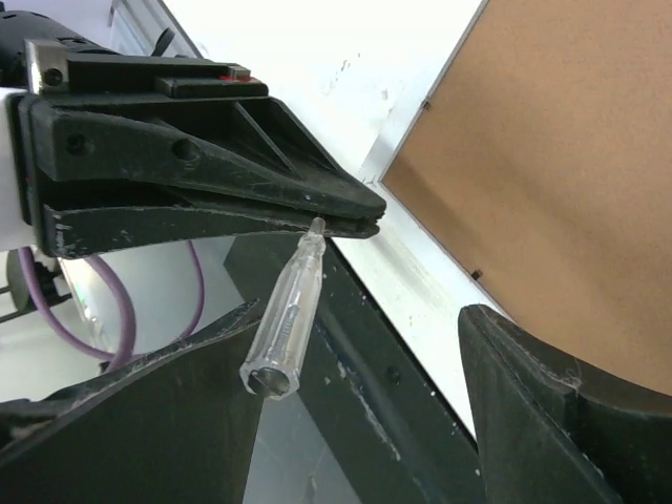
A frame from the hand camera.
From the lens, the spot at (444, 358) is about 30.0 centimetres away.
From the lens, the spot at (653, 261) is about 19.4 centimetres away.
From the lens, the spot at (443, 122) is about 26.3 centimetres away.
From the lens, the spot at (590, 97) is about 20.4 centimetres away.
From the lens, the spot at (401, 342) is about 33.0 centimetres away.
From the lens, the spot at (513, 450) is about 9.1 centimetres away.
